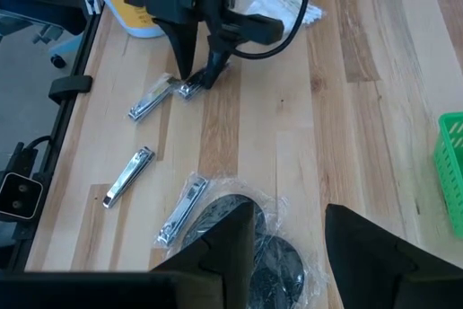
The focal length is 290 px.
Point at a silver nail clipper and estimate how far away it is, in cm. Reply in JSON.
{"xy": [139, 162], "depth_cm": 33.4}
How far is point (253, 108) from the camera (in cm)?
35.7
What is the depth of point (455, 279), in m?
0.044
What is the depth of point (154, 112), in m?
0.374
